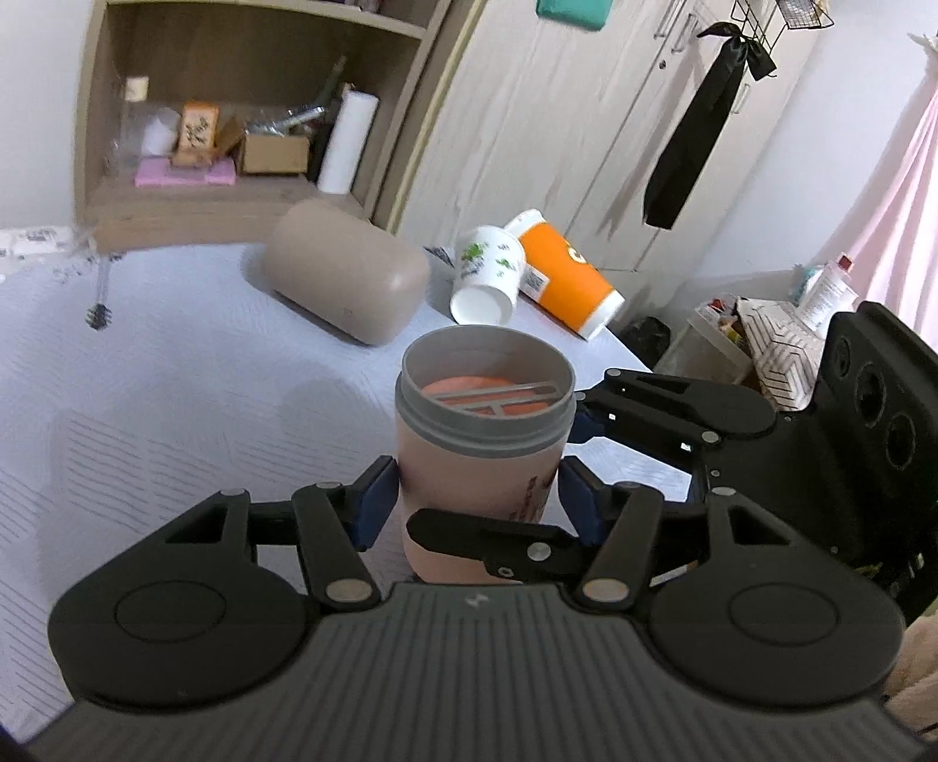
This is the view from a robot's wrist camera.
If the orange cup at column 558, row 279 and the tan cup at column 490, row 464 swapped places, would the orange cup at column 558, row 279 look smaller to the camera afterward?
No.
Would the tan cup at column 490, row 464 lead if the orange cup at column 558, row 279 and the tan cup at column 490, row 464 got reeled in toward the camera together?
Yes.
